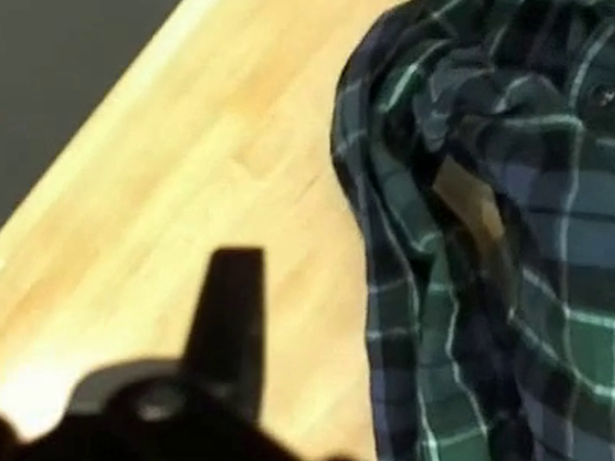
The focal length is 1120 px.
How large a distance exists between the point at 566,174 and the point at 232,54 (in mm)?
309

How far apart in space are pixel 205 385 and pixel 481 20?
517 mm

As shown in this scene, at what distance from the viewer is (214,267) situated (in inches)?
6.06

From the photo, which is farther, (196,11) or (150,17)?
(150,17)

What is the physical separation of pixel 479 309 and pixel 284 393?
18.4 cm

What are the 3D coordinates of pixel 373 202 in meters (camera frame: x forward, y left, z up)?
(0.574, -0.034, 0.015)

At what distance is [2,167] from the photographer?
2110 millimetres

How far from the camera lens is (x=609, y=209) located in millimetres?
478

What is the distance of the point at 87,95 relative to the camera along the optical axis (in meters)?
2.03

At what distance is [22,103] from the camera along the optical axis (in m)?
2.09

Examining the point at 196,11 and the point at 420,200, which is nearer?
the point at 420,200

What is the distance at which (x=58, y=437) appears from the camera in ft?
0.39

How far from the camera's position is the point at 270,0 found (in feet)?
2.37

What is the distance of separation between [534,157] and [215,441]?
1.334 ft

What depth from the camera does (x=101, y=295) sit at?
0.77 metres

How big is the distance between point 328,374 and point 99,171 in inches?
8.33

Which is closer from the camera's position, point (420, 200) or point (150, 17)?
point (420, 200)

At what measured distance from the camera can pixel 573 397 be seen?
489mm

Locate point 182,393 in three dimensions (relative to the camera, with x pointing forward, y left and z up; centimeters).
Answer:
(11.6, 1.3, -1.7)

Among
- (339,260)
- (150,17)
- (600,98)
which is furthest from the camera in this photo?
(150,17)

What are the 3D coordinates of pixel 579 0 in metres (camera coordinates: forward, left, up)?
(0.548, -0.136, 0.115)

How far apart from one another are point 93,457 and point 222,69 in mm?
636

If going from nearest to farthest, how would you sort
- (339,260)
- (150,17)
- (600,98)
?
(600,98) → (339,260) → (150,17)
